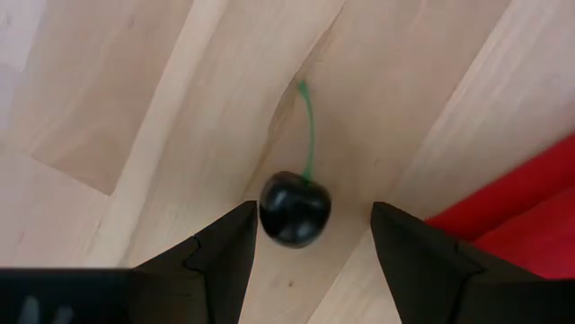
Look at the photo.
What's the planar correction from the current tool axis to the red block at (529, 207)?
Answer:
2.6 in to the right and 0.5 in up
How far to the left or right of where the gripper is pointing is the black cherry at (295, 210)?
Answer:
0.3 in to the left
